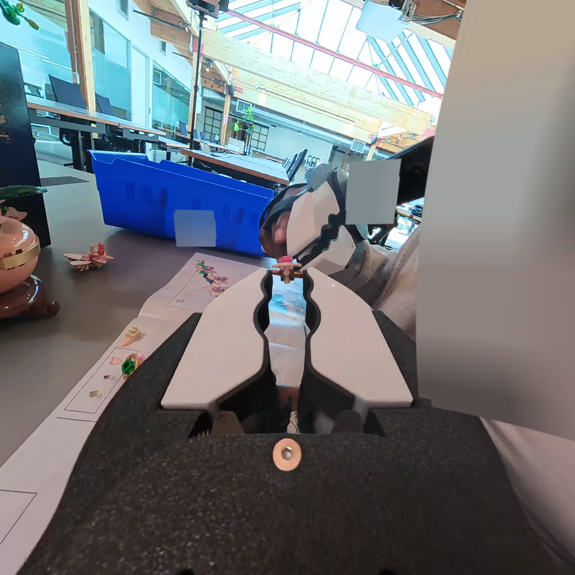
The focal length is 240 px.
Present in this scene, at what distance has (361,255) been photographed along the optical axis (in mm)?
230

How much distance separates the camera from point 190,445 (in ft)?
0.169

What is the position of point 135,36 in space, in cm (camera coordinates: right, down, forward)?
(-301.9, -498.8, 479.2)

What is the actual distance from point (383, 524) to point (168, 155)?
207.09 inches

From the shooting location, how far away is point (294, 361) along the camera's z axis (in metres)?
0.237

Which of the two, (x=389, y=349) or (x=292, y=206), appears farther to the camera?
(x=292, y=206)

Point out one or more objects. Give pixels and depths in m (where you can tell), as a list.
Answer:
- instruction sheet (199, 289): 0.306 m
- flower assembly (88, 258): 0.279 m
- pink pot model (15, 258): 0.164 m
- blue bin (174, 202)

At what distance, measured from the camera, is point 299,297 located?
1.171 feet

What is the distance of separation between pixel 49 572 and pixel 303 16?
21.924 feet

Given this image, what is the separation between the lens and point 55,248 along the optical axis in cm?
29.9

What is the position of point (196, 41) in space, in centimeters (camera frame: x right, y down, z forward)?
(-186.3, -504.1, 494.3)

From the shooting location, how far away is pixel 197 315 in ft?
0.308

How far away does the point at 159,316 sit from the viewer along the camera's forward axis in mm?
238

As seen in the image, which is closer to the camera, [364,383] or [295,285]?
[364,383]

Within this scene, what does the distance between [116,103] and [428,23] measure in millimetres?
5466

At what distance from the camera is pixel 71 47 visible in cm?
310.6

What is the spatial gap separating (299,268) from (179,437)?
0.106 metres

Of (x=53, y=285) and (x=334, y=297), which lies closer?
(x=334, y=297)
